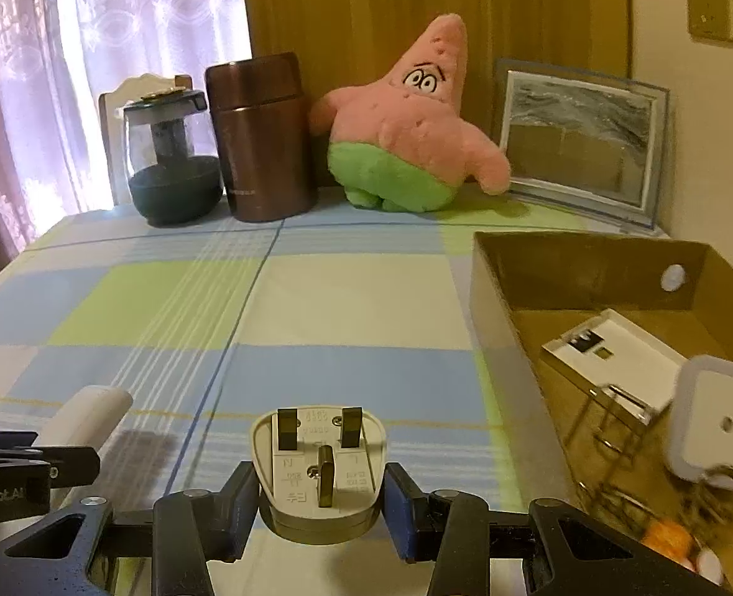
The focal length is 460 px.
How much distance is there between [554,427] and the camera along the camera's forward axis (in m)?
0.16

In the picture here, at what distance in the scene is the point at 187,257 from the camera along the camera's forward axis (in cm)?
46.9

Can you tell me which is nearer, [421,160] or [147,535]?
[147,535]

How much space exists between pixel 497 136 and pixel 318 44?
250 mm

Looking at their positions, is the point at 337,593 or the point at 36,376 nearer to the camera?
the point at 337,593

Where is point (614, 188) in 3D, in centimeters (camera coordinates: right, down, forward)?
(29.6, -13.8, 48.9)

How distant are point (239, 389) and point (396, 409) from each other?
0.10 metres

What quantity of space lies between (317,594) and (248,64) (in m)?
0.49

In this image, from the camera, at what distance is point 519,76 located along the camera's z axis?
51.8cm

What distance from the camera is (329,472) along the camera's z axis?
0.12 meters

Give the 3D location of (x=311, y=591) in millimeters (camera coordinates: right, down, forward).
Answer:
(-21, 126, 171)

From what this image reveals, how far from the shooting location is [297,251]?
1.517 feet

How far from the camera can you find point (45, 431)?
0.628 ft

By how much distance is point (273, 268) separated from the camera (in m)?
0.43

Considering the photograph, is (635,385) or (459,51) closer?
(635,385)

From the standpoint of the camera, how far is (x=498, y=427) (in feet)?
0.83

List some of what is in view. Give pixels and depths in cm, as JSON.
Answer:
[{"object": "cardboard box", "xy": [502, 316], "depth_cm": 23.9}, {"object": "brown flask", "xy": [262, 136], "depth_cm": 49.5}, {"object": "white plug", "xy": [318, 478], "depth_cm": 12.0}, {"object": "pink plush star", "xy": [408, 130], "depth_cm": 46.1}]

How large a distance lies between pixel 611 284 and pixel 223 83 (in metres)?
0.44
